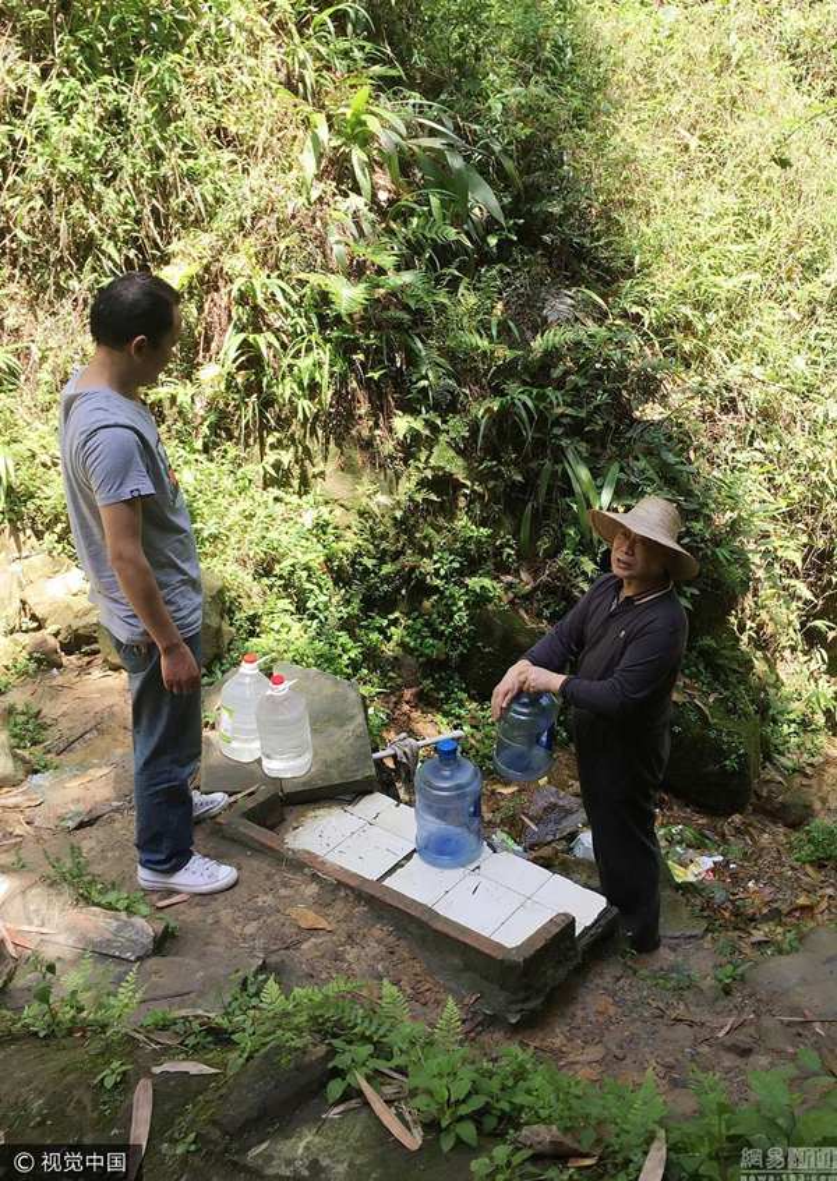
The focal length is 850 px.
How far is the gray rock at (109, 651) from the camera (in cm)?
505.9
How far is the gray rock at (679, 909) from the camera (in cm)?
411.7
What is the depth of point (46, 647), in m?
5.01
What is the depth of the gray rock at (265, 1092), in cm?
214.3
